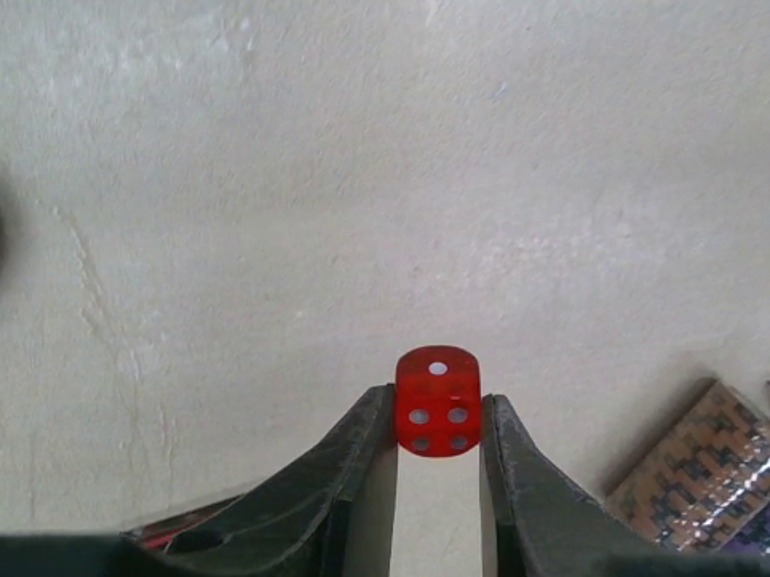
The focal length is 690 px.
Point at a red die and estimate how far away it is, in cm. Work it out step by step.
Position in the image: (435, 370)
Edges: (395, 401), (480, 401)
Size in pixels = 480 - 395 = 85 px
Actual size: about 1.6 cm
Depth = focal length * actual size / size in pixels = 690 * 1.6 / 85 = 13.0 cm
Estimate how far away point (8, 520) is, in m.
0.238
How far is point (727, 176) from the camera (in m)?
0.226
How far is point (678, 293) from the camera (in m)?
0.240
